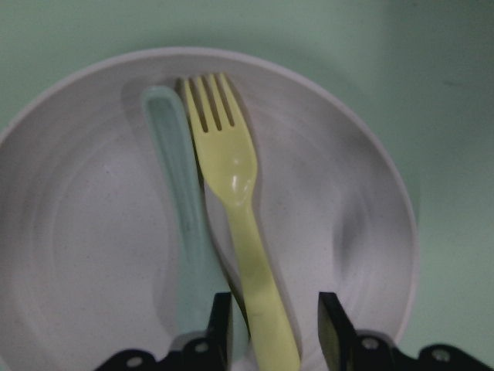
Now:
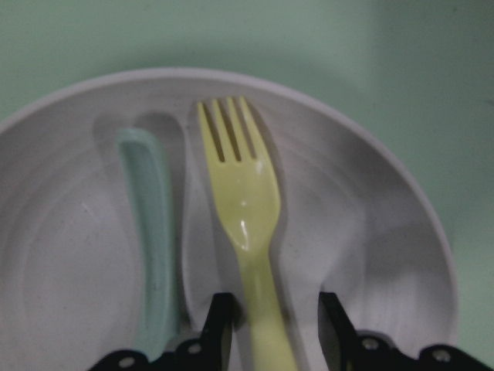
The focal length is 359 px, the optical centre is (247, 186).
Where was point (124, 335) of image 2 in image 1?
[138, 282]
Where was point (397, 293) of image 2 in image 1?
[372, 246]
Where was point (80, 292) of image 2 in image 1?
[101, 244]
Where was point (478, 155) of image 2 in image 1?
[439, 127]
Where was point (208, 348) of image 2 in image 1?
on the gripper
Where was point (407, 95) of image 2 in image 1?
[378, 75]
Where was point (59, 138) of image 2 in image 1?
[89, 107]
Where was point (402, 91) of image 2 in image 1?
[373, 71]
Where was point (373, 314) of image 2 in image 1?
[352, 265]
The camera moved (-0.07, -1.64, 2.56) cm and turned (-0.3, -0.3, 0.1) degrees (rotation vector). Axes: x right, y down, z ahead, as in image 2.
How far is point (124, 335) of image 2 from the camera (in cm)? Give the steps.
In image 1: (138, 282)
Lens distortion: small
With the camera's turn undone = (138, 282) rotated by (0.3, 0.3, -0.1) degrees = (140, 280)
Parallax in y = 280 − 335 = -55 px
Pixels from centre = 280 − 186 = 94 px
Depth = (focal length × move down − pixels from centre × move ahead) / parallax = (359 × (-1.64) − 94 × 2.56) / (-55) = (-588.76 − 240.64) / (-55) = -829.4 / (-55) = 15.1 cm
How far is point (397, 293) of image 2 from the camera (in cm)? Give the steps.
In image 1: (372, 246)
Lens distortion: small
With the camera's turn undone = (372, 246) rotated by (0.3, 0.3, -0.1) degrees = (374, 244)
Parallax in y = 244 − 293 = -49 px
Pixels from centre = 244 − 186 = 58 px
Depth = (focal length × move down − pixels from centre × move ahead) / parallax = (359 × (-1.64) − 58 × 2.56) / (-49) = (-588.76 − 148.48) / (-49) = -737.24 / (-49) = 15.0 cm
